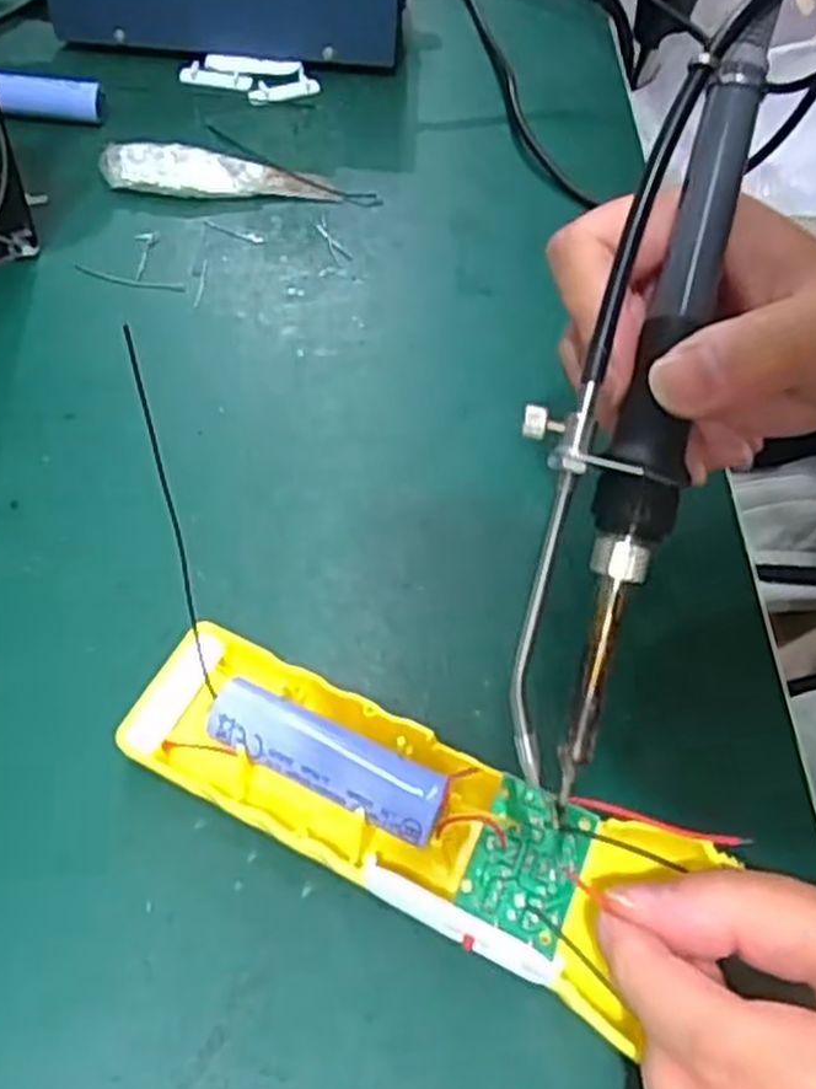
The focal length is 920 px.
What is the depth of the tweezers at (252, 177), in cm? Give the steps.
Opposite edges: (100, 173), (375, 196)
True size across the line of sight ~ 12.8 cm
Size in pixels = sqrt((375 - 100)**2 + (196 - 173)**2) = 276 px
Depth = focal length * true size / size in pixels = 920 * 12.8 / 276 = 42.7 cm
